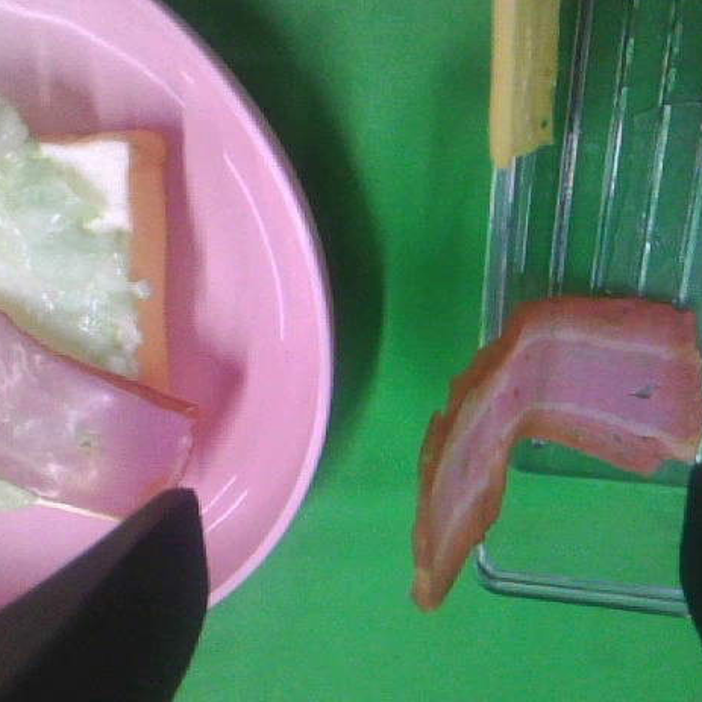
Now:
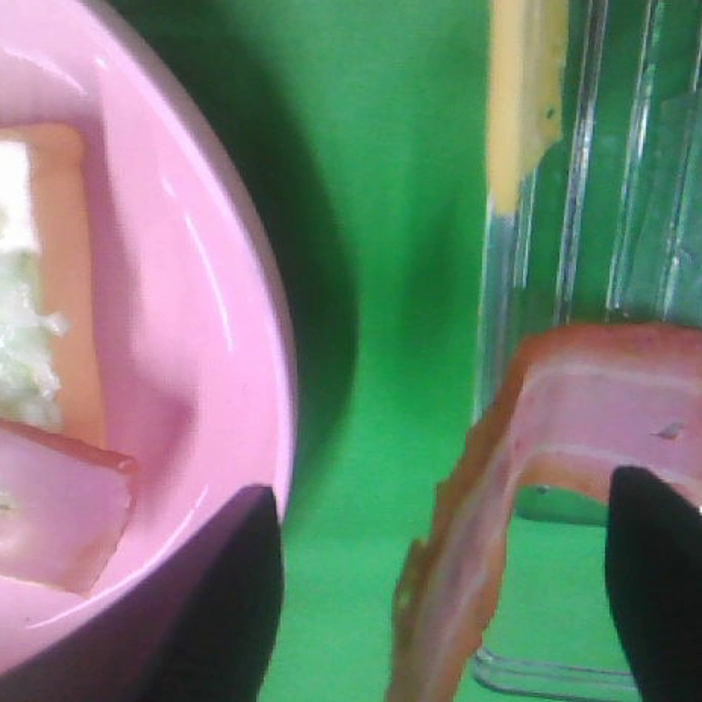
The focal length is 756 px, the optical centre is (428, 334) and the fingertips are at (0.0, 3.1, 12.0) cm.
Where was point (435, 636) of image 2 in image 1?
[448, 507]
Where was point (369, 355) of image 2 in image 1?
[392, 327]
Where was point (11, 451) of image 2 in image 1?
[97, 394]
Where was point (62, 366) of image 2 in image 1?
[144, 324]
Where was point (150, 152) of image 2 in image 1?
[220, 154]
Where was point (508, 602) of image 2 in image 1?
[509, 532]
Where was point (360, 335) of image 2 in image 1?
[385, 310]
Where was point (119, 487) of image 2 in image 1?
[184, 429]
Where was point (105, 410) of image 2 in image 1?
[169, 369]
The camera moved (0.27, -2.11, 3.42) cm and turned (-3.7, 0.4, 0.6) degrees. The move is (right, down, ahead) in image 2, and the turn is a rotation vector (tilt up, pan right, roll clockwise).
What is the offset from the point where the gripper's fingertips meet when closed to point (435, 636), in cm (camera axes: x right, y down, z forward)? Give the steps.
In image 1: (448, 507)
Lens distortion: small
Corrected for the turn = (448, 507) rotated by (3.7, -0.4, -0.6) degrees = (444, 456)
Shift in y = 456 - 636 = -180 px
Pixels from centre = 456 - 334 = 122 px
Depth = (focal length · move down - pixels from centre · move ahead) / shift = (756 · (-2.11) - 122 · 3.42) / (-180) = (-1595.16 - 417.24) / (-180) = -2012.4 / (-180) = 11.2 cm
Right of the camera = (x - centre x) · depth / focal length = (435 - 428) · 11.2 / 756 = 0.1 cm
Down from the camera = (y - centre y) · depth / focal length = (636 - 334) · 11.2 / 756 = 4.5 cm
From the fingertips = (right, down, depth) - fingertips = (0.1, 4.5, 11.2) - (0.0, 3.1, 12.0) = (0.1, 1.4, -0.8) cm
Between the fingers? yes
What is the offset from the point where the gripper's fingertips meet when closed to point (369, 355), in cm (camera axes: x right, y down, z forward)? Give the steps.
In image 1: (392, 327)
Lens distortion: small
Corrected for the turn = (392, 327) rotated by (3.7, -0.4, -0.6) degrees = (386, 278)
Shift in y = 278 - 355 = -77 px
Pixels from centre = 278 - 334 = -56 px
Depth = (focal length · move down - pixels from centre · move ahead) / shift = (756 · (-2.11) - (-56) · 3.42) / (-77) = (-1595.16 - (-191.52)) / (-77) = -1403.64 / (-77) = 18.2 cm
Right of the camera = (x - centre x) · depth / focal length = (369 - 428) · 18.2 / 756 = -1.4 cm
Down from the camera = (y - centre y) · depth / focal length = (355 - 334) · 18.2 / 756 = 0.5 cm
From the fingertips = (right, down, depth) - fingertips = (-1.4, 0.5, 18.2) - (0.0, 3.1, 12.0) = (-1.4, -2.6, 6.2) cm
Between the fingers? no
